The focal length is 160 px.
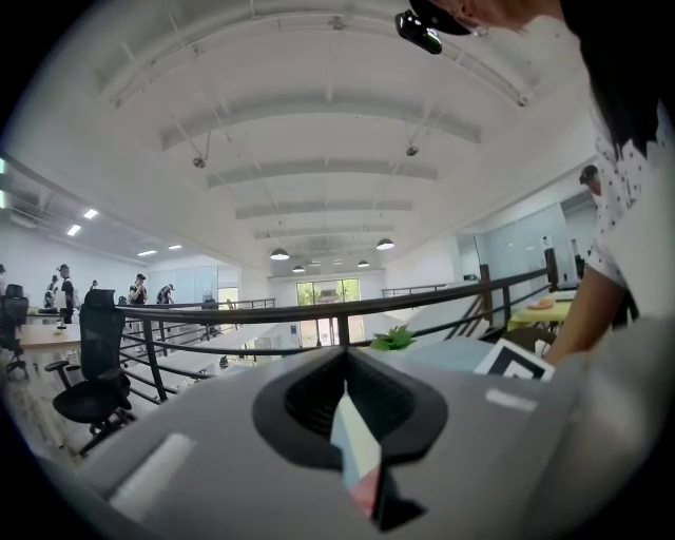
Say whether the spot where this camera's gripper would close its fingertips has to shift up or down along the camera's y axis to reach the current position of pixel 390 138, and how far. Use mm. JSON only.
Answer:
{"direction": "up", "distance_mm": 2677}

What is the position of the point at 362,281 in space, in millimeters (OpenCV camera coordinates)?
(820, 474, 6594)

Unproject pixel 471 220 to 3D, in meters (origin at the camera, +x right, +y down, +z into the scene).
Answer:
(3.015, -1.142, 3.034)

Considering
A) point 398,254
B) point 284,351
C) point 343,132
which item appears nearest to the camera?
point 284,351

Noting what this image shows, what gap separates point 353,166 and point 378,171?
1.950 ft

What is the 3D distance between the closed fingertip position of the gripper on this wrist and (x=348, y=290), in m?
6.50

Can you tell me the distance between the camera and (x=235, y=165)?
2.72 metres

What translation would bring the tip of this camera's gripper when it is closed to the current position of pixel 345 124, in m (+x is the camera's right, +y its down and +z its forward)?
(0.040, -2.633, 2.144)

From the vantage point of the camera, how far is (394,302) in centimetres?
83.5

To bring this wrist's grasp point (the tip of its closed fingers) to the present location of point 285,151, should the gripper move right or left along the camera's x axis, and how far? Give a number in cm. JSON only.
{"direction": "left", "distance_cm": 117.6}

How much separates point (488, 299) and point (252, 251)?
24.783 feet

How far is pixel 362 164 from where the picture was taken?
3.36 meters

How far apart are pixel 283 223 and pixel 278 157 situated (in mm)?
2761

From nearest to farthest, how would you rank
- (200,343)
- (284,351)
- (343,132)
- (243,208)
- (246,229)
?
1. (284,351)
2. (343,132)
3. (200,343)
4. (243,208)
5. (246,229)

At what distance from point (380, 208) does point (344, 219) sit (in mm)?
1391

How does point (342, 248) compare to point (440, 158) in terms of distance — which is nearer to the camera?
point (440, 158)

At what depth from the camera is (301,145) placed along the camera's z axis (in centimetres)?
261.5

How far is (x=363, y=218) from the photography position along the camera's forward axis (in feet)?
18.75

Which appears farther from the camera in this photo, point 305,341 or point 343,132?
point 305,341

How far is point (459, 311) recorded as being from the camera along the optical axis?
265.0cm

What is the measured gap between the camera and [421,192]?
173.52 inches

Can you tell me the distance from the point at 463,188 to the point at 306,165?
12.538 ft

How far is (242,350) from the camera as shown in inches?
29.14

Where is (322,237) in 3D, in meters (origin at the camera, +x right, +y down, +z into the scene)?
(-0.836, -1.310, 6.406)

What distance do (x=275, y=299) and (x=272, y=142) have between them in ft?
18.13

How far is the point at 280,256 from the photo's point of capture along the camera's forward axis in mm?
4319
